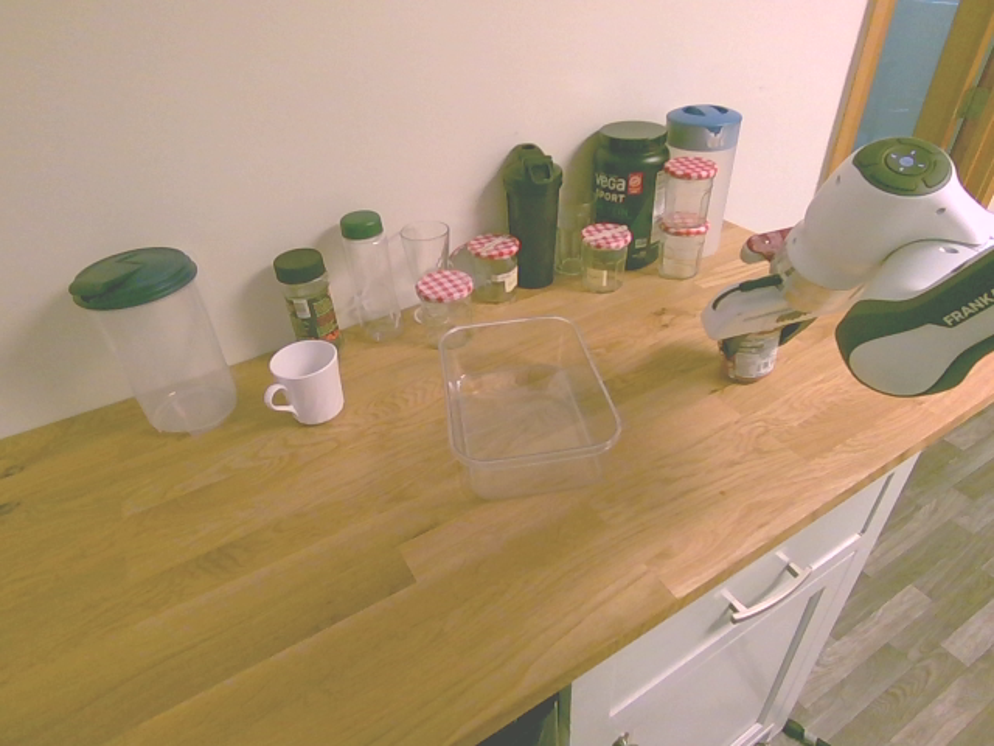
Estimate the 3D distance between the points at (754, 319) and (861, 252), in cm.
15.2
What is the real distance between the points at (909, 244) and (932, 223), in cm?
3.2
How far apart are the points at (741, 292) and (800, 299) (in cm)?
5.7
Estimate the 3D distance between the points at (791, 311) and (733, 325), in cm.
6.7
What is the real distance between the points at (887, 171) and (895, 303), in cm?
10.8
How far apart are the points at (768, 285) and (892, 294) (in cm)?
14.8
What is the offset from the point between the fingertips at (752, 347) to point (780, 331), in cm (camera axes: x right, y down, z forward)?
3.1, -2.0, -1.4
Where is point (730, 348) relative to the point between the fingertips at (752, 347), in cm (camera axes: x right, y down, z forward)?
-4.4, 0.4, -4.0
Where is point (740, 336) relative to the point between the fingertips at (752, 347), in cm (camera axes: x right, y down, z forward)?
-4.7, -1.0, -7.8
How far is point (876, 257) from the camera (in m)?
0.546
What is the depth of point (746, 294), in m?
0.651
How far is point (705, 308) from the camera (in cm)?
69.9
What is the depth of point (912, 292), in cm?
48.2
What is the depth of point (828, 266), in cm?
57.7
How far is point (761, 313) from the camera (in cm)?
67.7
